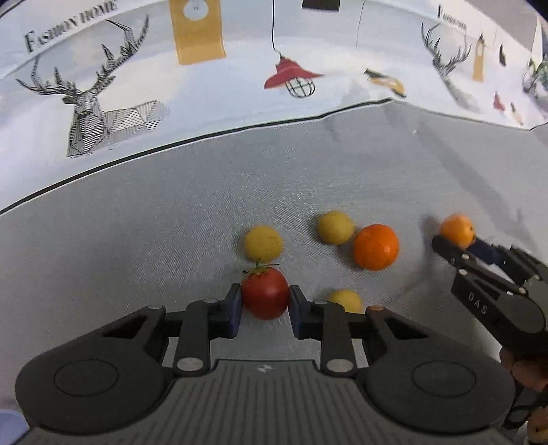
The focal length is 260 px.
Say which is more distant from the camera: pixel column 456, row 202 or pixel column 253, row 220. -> pixel column 456, row 202
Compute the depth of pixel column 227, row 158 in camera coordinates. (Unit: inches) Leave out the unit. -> 8.4
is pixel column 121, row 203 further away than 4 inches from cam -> yes
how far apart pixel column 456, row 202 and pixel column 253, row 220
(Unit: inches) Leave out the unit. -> 8.9
